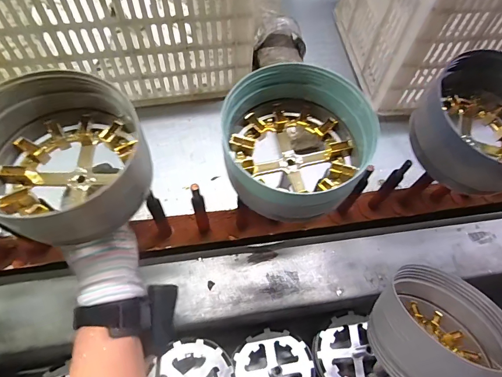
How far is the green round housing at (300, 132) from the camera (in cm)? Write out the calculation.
Endpoints: (221, 141), (378, 141)
Real size ≈ 15.2 cm
Size in pixels = 378 - 221 = 157 px
Focal length ≈ 350 px
Depth = focal length * real size / size in pixels = 350 * 15.2 / 157 = 33.9 cm
